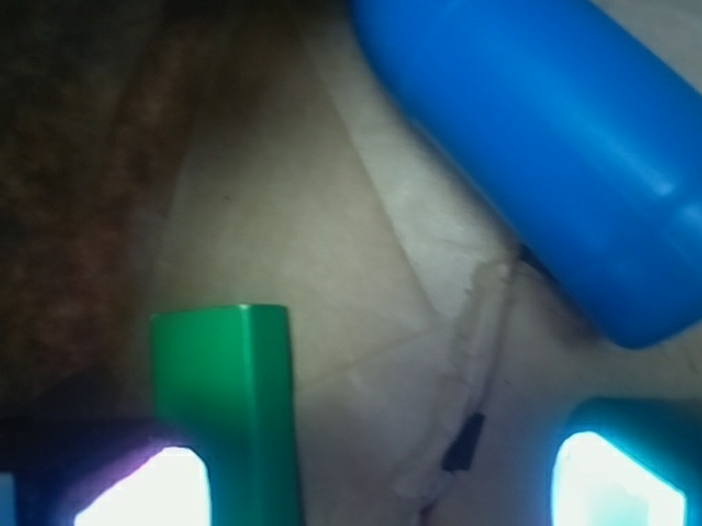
Tell me how far into the scene the spot at pixel (196, 179) sits, measured from the camera.
A. 13 centimeters
B. 45 centimeters
C. 7 centimeters
D. 24 centimeters
Answer:
A
Which has more distance from the camera: the spot at pixel (678, 260) or the spot at pixel (402, 290)?
A. the spot at pixel (678, 260)
B. the spot at pixel (402, 290)
Answer:
B
Relative to the camera, is the spot at pixel (246, 325) farther off than the spot at pixel (214, 183)?
A. Yes
B. No
Answer:
B
How far does the camera sit from the spot at pixel (413, 401)?
A. 6 centimeters
B. 11 centimeters
C. 2 centimeters
D. 3 centimeters
Answer:
B
